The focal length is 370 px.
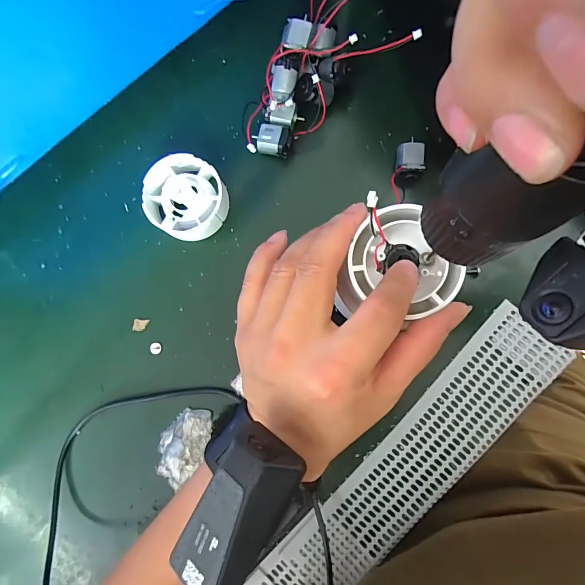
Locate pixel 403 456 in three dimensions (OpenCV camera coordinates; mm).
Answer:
(73, 108, 244)

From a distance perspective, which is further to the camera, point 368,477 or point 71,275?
point 71,275

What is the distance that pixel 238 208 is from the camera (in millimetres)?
269

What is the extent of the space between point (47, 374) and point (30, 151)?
0.155 m

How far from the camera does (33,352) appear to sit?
0.890 feet

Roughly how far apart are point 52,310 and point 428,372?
27.1 centimetres

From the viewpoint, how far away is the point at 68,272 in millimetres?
272

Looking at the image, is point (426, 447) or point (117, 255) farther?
point (117, 255)

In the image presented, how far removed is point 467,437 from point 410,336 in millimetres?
119

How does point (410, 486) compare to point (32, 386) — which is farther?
point (32, 386)

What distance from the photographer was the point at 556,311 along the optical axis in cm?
11.6

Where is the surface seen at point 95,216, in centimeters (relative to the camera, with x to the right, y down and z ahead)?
(-14.6, -5.6, 27.3)

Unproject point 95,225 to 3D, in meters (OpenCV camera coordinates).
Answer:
(-0.145, -0.050, 0.272)

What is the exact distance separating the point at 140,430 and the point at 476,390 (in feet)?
0.811

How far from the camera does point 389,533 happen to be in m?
0.239

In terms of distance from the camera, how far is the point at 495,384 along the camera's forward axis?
24.2 centimetres

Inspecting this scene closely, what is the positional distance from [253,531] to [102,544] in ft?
0.651

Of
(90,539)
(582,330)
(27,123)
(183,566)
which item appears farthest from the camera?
(90,539)

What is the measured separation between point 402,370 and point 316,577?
0.560 feet

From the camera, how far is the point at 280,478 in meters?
0.146

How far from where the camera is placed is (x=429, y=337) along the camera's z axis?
167 millimetres

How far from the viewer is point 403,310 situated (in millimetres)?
151

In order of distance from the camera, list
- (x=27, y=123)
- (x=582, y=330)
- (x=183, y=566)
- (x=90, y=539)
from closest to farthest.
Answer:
(x=582, y=330) → (x=183, y=566) → (x=27, y=123) → (x=90, y=539)
